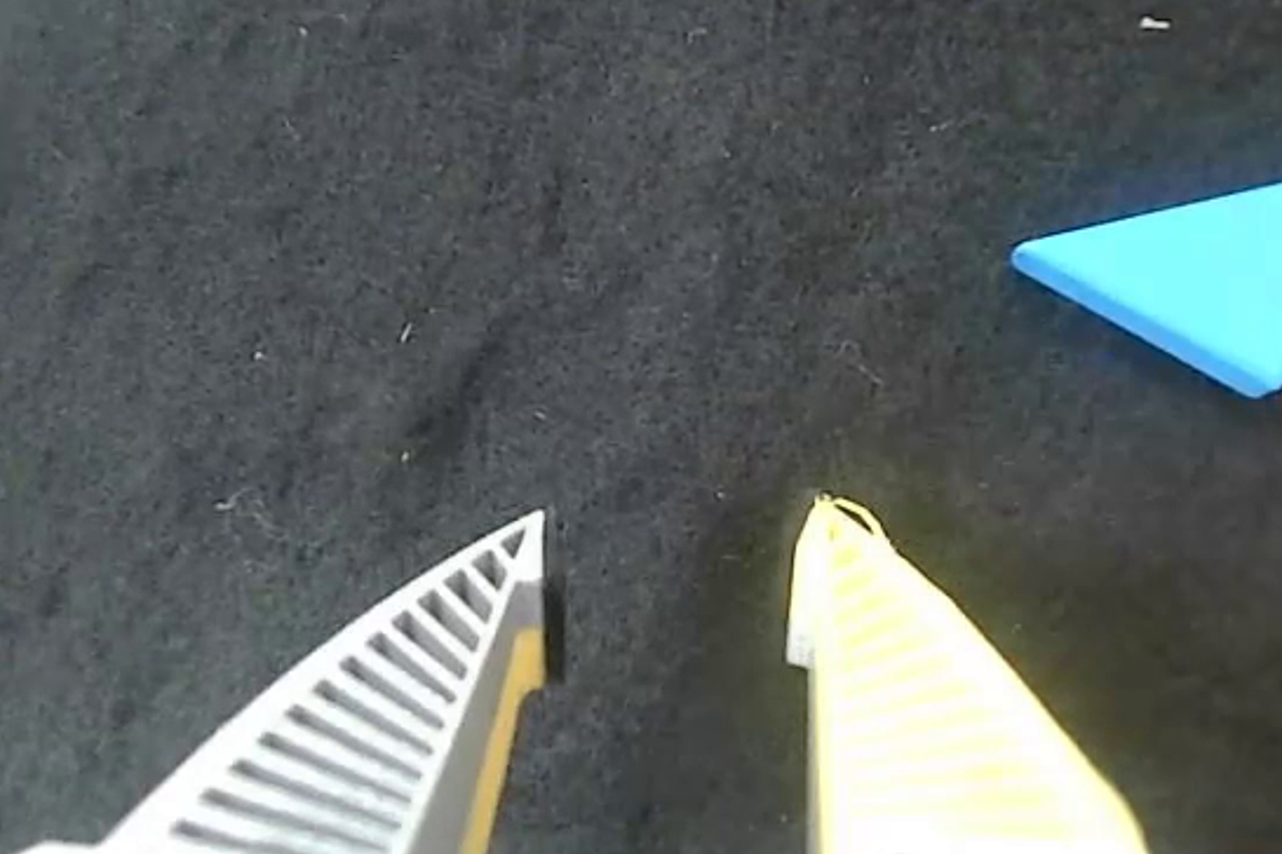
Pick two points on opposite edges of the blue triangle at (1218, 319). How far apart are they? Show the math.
Physical size ≈ 2.3 cm
Opposite edges: (1191, 201), (1235, 391)
Size in pixels = √((1235 − 1191)² + (391 − 201)²) = 195 px
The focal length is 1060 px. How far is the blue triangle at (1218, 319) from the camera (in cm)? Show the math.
Depth = focal length × physical size / size in pixels = 1060 × 2.3 / 195 = 12.5 cm
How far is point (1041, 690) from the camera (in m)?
0.131
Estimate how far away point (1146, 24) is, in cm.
14.3
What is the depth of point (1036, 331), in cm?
13.9
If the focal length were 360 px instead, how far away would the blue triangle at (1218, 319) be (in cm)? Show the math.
Depth = focal length × physical size / size in pixels = 360 × 2.3 / 195 = 4.2 cm
